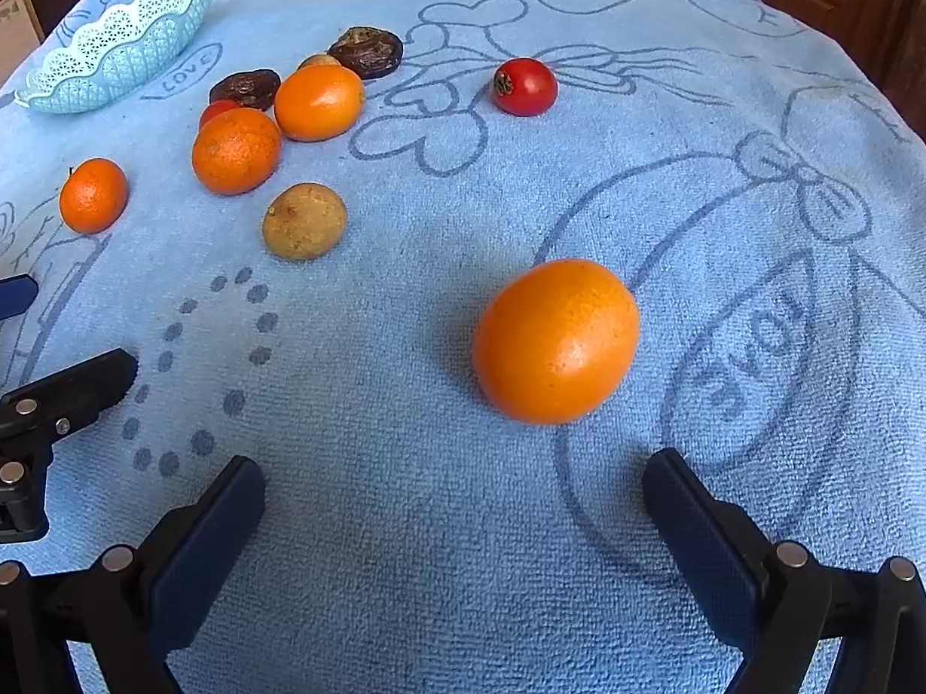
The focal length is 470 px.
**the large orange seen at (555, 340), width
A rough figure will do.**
4cm.

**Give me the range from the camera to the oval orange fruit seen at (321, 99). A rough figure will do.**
18cm.

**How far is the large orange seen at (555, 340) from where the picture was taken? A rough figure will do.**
10cm.

